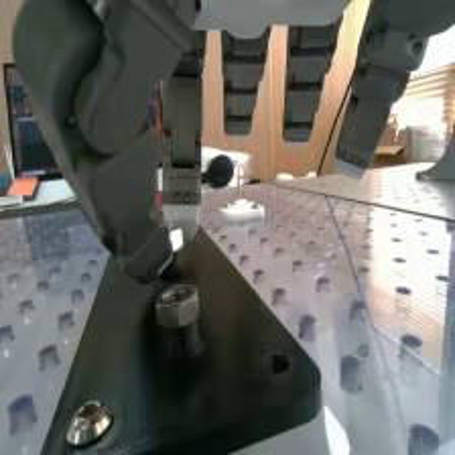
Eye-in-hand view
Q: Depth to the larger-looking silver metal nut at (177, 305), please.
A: Seen from the camera, the larger-looking silver metal nut at (177, 305) lies at a depth of 82 mm.
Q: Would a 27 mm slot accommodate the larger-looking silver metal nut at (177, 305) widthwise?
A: yes
